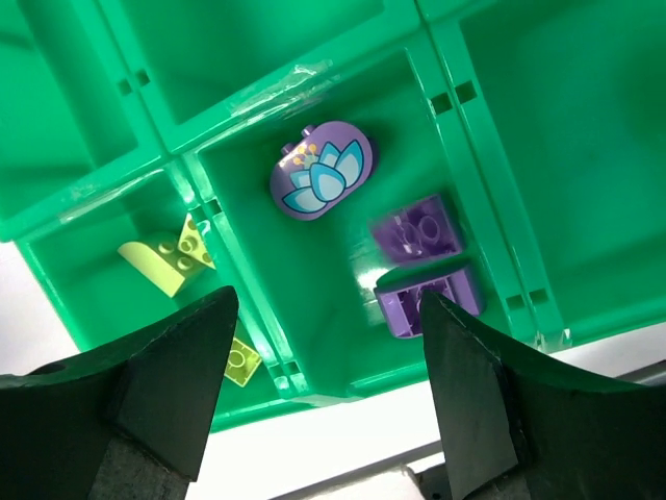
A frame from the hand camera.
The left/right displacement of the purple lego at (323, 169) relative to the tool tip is 0.005 m left.
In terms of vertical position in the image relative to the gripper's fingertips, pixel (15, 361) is further down.
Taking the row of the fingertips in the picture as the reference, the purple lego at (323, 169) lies above it.
